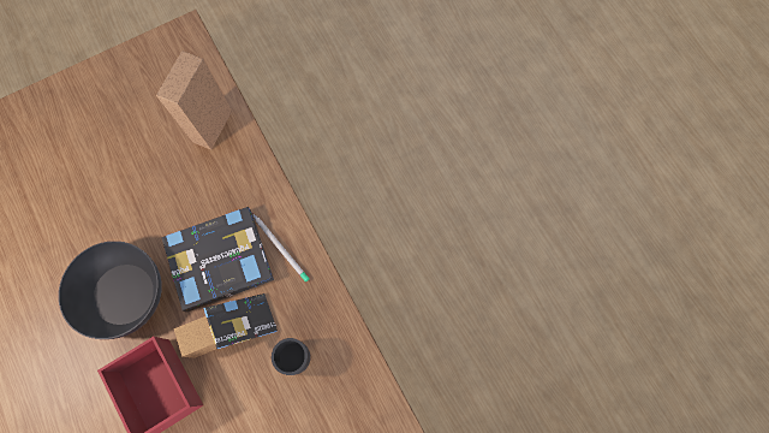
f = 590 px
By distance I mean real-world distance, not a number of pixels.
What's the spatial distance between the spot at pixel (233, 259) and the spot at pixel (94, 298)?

23.2 centimeters

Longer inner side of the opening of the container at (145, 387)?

10.9 centimeters

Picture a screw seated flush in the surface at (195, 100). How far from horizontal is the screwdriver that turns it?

0°

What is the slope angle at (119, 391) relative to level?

90°

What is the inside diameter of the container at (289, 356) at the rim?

4.6 centimeters

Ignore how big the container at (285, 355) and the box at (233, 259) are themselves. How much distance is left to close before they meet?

10.1 centimeters

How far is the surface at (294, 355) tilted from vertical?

90°

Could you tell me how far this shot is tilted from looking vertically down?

16°

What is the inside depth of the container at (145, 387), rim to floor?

6.2 centimeters

